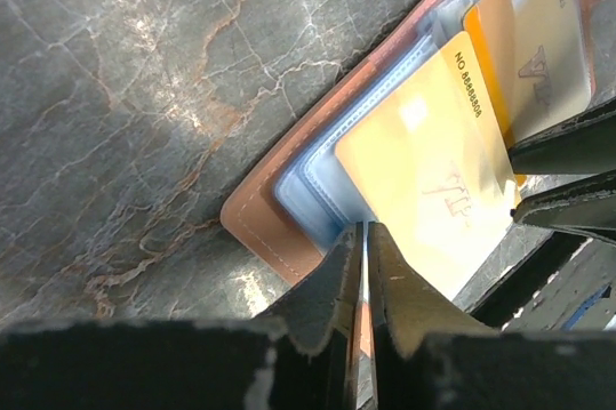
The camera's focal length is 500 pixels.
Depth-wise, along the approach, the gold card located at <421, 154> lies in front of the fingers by 1.9 centimeters.
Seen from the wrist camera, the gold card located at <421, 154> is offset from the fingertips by 1.7 centimeters to the right.
